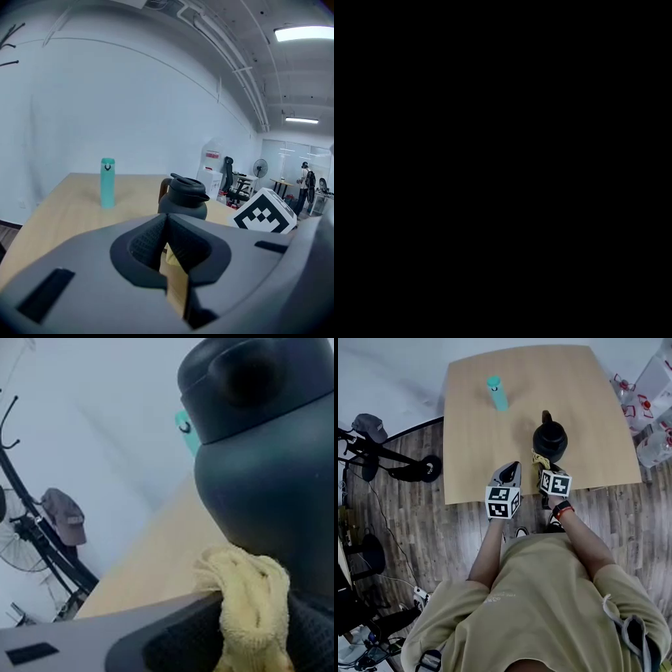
**Question:** Say the depth of the dark grey rounded kettle at pixel column 293, row 461. Answer in millimetres. Just the number.
**Answer:** 68

**Question:** I'd like to know the distance between pixel column 101, row 516 and pixel column 157, row 479. Answer in millimetres. Just the number.
**Answer:** 678

**Question:** Is pixel column 150, row 508 further away from the camera than the yellow cloth at pixel column 250, row 595?
**Answer:** yes

**Question:** distance from camera to pixel column 289, row 411 in millimetres? Just the number.
**Answer:** 69

**Question:** Of pixel column 101, row 516 and pixel column 84, row 452, which has the smaller depth?
**Answer:** pixel column 84, row 452

